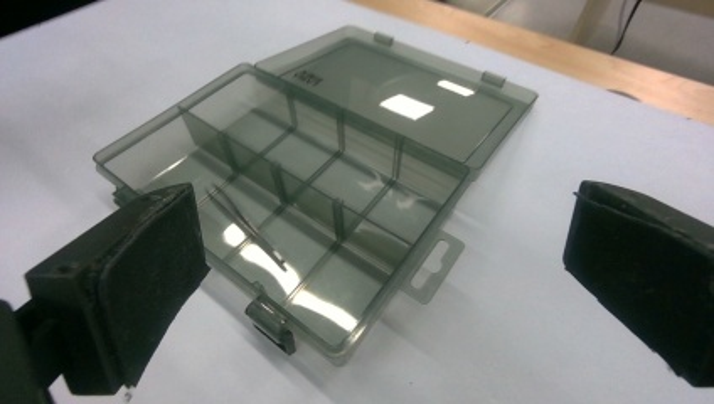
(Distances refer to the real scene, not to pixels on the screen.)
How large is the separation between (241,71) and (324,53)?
0.100 metres

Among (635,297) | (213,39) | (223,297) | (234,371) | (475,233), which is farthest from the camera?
(213,39)

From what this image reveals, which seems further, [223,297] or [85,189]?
[85,189]

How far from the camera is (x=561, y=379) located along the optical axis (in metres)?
0.184

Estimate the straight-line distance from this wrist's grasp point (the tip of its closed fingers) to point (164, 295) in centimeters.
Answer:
6.3

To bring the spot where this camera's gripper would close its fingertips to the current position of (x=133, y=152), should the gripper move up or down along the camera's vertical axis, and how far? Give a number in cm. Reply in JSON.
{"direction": "up", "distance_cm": 3.9}

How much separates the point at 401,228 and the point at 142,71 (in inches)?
12.09

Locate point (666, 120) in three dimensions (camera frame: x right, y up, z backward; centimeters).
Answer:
(25.5, 6.7, -29.9)

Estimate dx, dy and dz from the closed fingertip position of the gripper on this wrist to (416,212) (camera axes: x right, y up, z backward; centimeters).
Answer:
(3.2, -0.1, -13.4)

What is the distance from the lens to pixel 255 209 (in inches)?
9.83

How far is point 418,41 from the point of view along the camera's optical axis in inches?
15.07

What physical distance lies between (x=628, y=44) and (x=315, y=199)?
63.78 inches

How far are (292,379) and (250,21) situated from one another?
1.276ft

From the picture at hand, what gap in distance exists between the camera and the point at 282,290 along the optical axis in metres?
0.214

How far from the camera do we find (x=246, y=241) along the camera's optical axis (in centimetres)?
23.5

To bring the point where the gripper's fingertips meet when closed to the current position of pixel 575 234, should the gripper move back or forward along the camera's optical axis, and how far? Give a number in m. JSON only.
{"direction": "back", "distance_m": 0.029}

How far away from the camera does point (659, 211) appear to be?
69mm

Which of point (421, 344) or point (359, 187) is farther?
point (359, 187)

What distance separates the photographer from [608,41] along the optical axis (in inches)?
53.09

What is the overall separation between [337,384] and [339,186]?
13.0cm

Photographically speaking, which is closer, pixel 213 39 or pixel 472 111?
pixel 472 111

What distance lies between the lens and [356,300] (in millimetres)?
210

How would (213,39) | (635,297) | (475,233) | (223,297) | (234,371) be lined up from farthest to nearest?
(213,39)
(475,233)
(223,297)
(234,371)
(635,297)

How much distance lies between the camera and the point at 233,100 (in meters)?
0.293

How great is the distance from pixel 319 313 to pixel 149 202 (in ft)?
0.485

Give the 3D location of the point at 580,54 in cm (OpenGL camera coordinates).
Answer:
(24.5, 16.1, -39.8)

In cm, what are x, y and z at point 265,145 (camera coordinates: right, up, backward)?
(-7.2, 4.4, -28.9)
